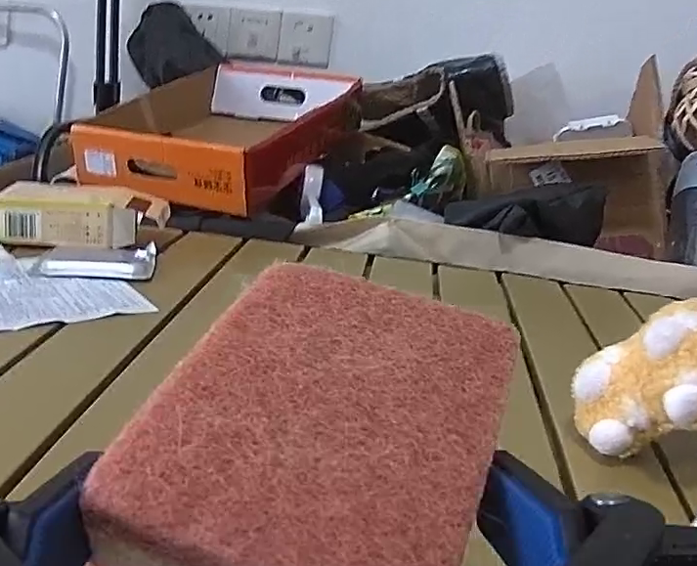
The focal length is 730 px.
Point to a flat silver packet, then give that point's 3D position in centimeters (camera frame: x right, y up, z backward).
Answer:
(99, 265), at (-19.3, 1.4, -54.5)

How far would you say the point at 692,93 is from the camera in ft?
3.470

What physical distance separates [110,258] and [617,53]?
3.117 feet

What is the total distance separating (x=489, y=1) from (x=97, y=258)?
860 millimetres

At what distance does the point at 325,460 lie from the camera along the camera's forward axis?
12.6 cm

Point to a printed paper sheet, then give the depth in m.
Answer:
(11, 307), 0.460 m

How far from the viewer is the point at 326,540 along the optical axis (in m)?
0.113

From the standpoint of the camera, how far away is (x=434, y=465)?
0.127 m

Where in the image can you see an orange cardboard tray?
(206,146)

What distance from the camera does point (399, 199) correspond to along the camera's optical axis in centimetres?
79.0

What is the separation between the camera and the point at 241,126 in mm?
999

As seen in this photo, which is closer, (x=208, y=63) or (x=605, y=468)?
(x=605, y=468)

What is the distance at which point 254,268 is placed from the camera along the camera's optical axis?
24.24 inches

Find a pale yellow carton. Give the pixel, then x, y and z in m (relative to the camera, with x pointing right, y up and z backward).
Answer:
(65, 224), at (-0.241, 0.050, -0.589)

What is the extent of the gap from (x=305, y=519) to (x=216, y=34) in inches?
46.75

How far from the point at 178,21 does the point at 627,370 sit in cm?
100.6

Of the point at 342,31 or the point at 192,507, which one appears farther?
the point at 342,31

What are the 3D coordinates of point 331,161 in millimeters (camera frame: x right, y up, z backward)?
(-19, 146, -872)

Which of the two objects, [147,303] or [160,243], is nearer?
[147,303]

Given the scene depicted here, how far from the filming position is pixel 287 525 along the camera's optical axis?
11.5cm

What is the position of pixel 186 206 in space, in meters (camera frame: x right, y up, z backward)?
(-0.170, 0.081, -0.754)
